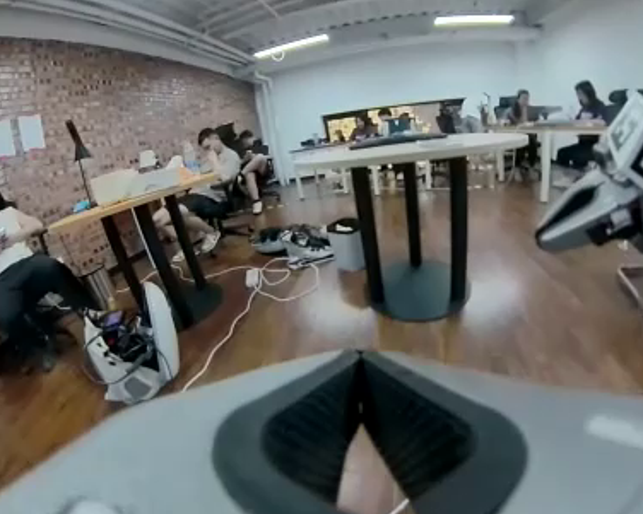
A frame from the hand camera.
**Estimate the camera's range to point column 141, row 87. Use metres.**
2.34

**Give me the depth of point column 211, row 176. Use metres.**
1.19

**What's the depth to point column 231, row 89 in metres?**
4.12

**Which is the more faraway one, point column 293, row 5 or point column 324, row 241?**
point column 293, row 5

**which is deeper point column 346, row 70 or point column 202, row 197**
point column 346, row 70

